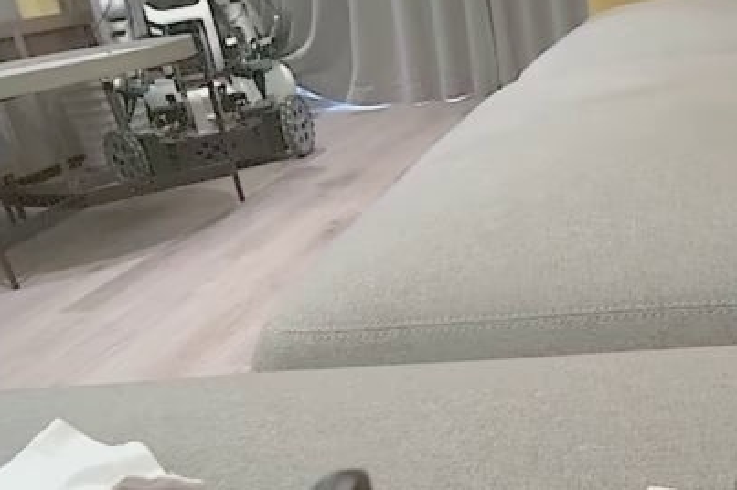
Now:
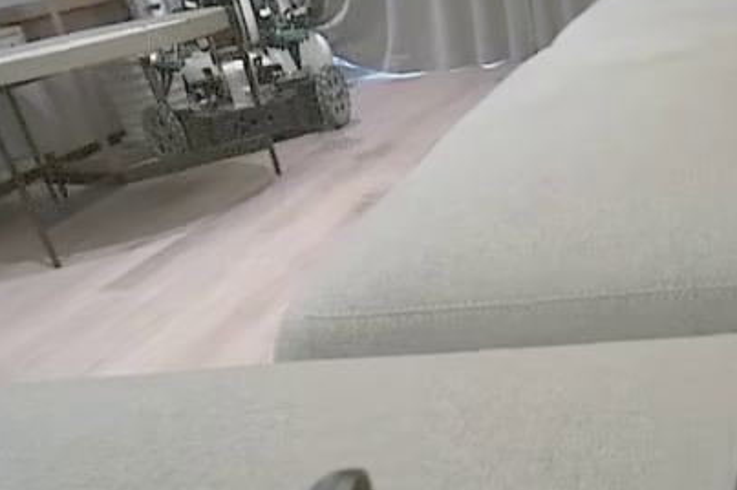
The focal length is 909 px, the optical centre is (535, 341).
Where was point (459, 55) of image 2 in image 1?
[423, 89]
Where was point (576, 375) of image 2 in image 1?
[556, 380]
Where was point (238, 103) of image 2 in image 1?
[202, 130]
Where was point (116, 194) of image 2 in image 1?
[76, 217]
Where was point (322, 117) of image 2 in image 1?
[286, 146]
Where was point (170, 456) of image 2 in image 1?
[163, 454]
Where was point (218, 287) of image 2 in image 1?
[181, 311]
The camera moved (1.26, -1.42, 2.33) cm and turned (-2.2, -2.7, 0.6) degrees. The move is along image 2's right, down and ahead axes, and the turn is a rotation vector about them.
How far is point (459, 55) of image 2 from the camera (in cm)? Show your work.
Match in image 1: (423, 89)
Lens distortion: small
Corrected for the turn = (423, 89) rotated by (2.2, 2.7, -0.6) degrees = (462, 53)
Disparity in x = 462 - 459 = 3 px, too small to triangulate
Depth by eye ≈ 378.4 cm
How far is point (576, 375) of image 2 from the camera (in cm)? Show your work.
Match in image 1: (556, 380)
Lens distortion: small
Corrected for the turn = (556, 380) rotated by (2.2, 2.7, -0.6) degrees = (599, 345)
Disparity in y = 345 - 375 = -30 px
Pixels from centre = 345 - 341 = 4 px
Depth = (focal length × move down - pixels from centre × move ahead) / disparity = (909 × (-1.42) - 4 × 2.33) / (-30) = (-1290.78 - 9.32) / (-30) = -1300.1 / (-30) = 43.3 cm
